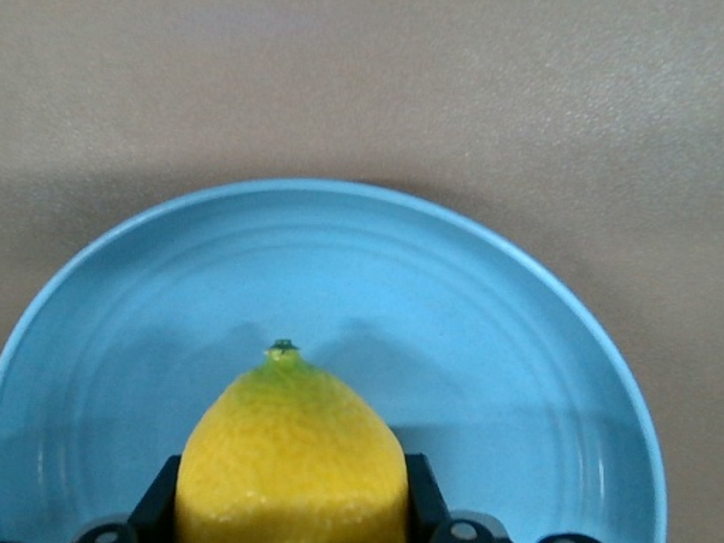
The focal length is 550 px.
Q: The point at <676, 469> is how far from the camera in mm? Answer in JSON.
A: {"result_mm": 175}
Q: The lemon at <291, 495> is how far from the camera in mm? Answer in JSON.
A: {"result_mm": 113}
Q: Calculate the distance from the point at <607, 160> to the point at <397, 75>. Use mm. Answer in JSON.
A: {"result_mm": 64}
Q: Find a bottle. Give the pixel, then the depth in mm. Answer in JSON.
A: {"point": null, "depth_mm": null}
